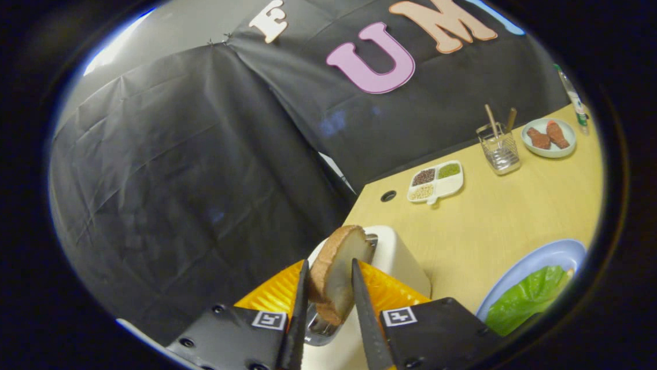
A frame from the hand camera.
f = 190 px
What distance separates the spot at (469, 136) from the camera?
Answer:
58.6 centimetres
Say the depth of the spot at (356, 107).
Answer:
75.2 centimetres
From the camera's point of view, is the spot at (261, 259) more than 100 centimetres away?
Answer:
no
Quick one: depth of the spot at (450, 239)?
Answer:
30.3 centimetres
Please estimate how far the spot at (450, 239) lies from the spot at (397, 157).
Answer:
55.8 centimetres
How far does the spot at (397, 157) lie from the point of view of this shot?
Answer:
79.2 centimetres
